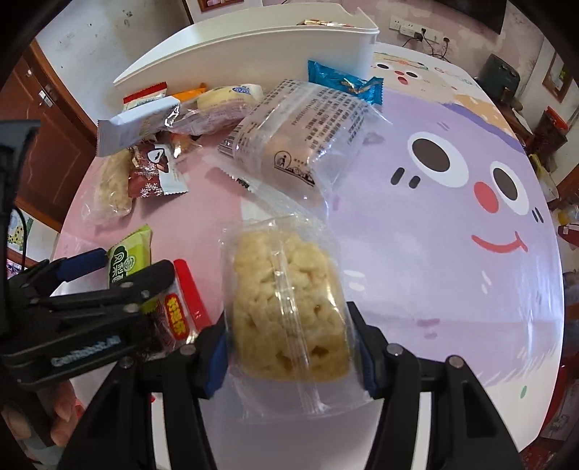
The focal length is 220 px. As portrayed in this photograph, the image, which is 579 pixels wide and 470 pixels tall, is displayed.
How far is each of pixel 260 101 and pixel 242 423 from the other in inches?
8.52

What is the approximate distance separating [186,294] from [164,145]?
0.486 ft

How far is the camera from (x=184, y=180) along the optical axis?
6.57 inches

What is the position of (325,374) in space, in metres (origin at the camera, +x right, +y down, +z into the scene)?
(0.015, 0.052, 0.081)

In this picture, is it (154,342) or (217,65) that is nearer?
(154,342)

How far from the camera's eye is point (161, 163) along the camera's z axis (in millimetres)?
164

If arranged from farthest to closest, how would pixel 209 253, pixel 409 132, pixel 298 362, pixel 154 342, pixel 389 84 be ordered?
pixel 389 84
pixel 409 132
pixel 209 253
pixel 154 342
pixel 298 362

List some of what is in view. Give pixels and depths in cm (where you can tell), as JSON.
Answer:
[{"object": "white bin", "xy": [261, 51]}, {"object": "rice-puff pack", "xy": [290, 307], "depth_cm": 8.9}]

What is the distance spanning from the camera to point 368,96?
0.138 metres

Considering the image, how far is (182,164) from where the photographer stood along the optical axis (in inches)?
6.83

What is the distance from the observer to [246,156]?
4.94 inches

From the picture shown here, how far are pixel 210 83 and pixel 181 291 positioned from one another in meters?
0.202

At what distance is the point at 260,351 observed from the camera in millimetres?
85

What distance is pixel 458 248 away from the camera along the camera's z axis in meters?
0.125

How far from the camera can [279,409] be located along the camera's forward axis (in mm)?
90

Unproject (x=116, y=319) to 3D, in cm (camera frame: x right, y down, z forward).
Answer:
(-8.3, 3.4, 7.8)

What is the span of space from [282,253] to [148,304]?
8.8 centimetres
